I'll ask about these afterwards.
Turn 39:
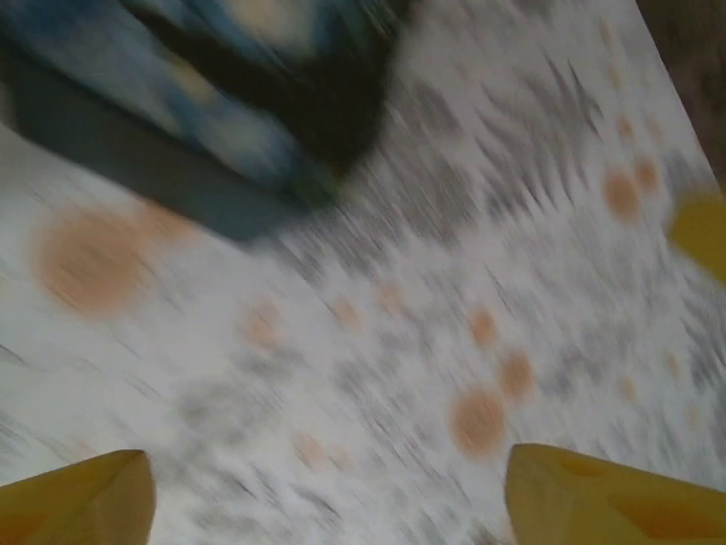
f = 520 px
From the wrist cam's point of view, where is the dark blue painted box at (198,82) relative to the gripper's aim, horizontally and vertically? To aim the arm at the dark blue painted box at (198,82), jog it 4.2 cm left and 5.7 cm up.
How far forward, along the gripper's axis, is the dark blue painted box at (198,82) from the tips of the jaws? Depth-wise, along the approach, the dark blue painted box at (198,82) lies in front of the fingers by 10.9 cm.
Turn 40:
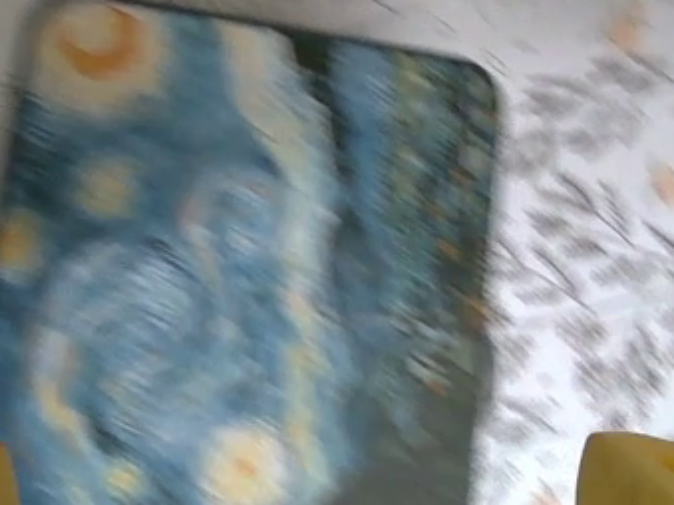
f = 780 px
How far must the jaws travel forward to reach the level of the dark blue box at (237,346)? In the gripper's forward direction, the gap from the tips to the dark blue box at (237,346) measures 8.5 cm.
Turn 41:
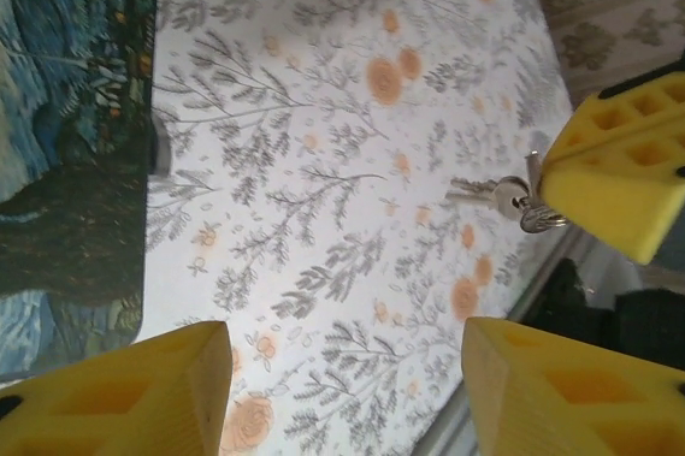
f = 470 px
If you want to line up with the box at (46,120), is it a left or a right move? In this image, the box at (46,120) sits on the gripper's left.
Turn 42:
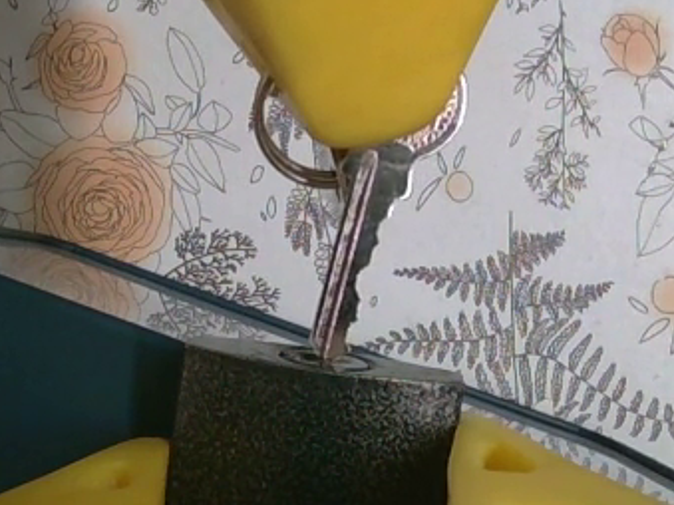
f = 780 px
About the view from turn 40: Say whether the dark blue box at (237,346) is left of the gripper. Yes
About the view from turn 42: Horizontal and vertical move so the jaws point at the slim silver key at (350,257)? To aim the arm at the slim silver key at (350,257), jog it 0.6 cm right and 2.4 cm up.
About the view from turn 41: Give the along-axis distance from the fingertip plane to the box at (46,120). The approach depth from the fingertips to the box at (46,120) is about 7.1 cm.
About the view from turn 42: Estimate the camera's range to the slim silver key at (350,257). From where the picture was taken, the slim silver key at (350,257) is about 9.2 cm away.
